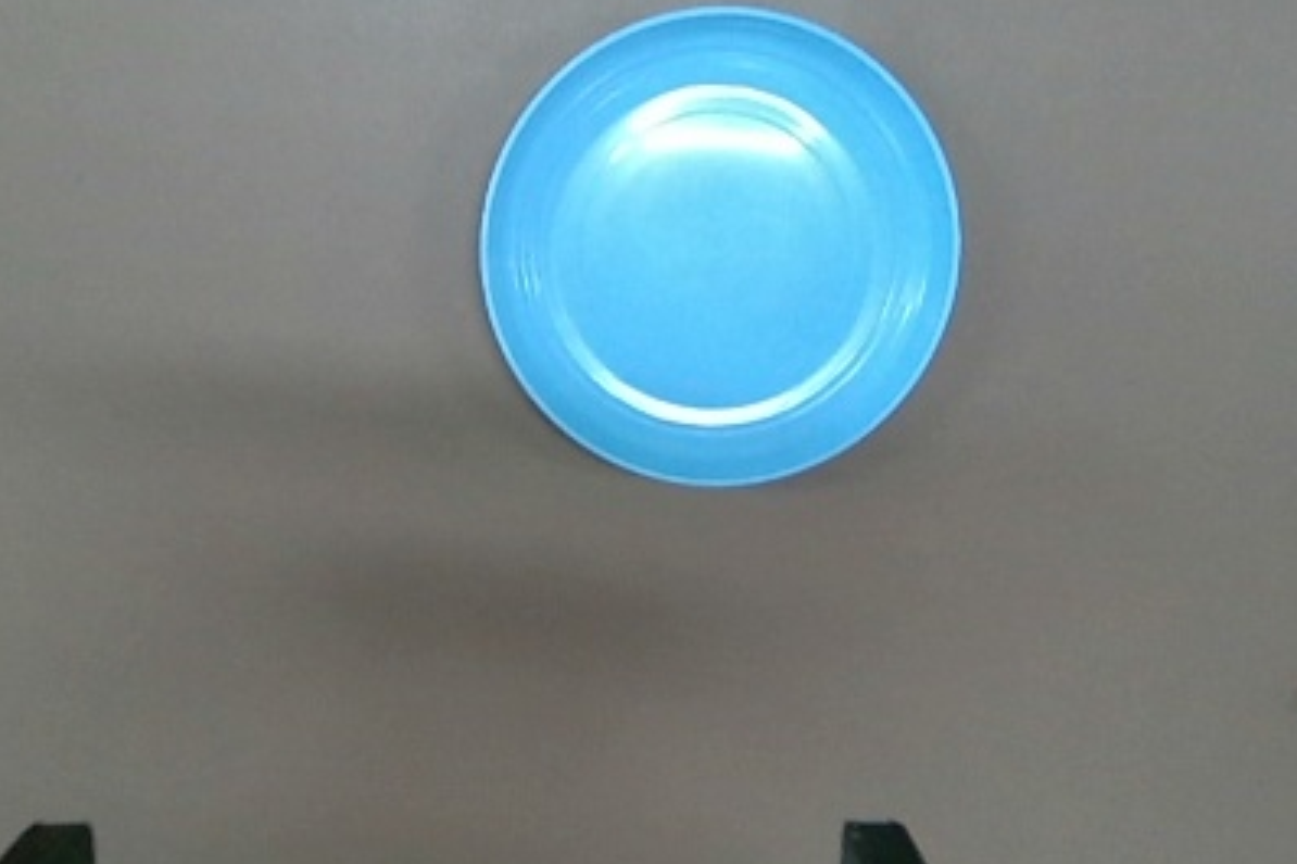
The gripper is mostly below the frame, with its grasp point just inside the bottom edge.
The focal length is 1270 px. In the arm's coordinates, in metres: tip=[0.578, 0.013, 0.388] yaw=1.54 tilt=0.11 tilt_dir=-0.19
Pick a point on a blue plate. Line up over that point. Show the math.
Blue plate: at (718, 210)
Spot straight below the gripper: (541, 346)
Offset right in the picture ≈ 0.076 m
Offset up in the picture ≈ 0.055 m
Picture right, in the arm's axes = (cos(yaw), sin(yaw)) = (cos(1.54), sin(1.54)) = (0.031, 1.000)
Picture up, in the arm's axes = (-sin(yaw), cos(yaw)) = (-1.000, 0.031)
Move = offset right × picture right + offset up × picture up = 0.076 × (0.031, 1.000) + 0.055 × (-1.000, 0.031) = (-0.053, 0.078) m
Target = tip + move = (0.578, 0.013) + (-0.053, 0.078) = (0.525, 0.091) m
Length of the move = √((-0.053)² + 0.078²) = 0.094 m
Lined up to begin with (within 0.02 m)? 0.094 ≥ 0.02, so no
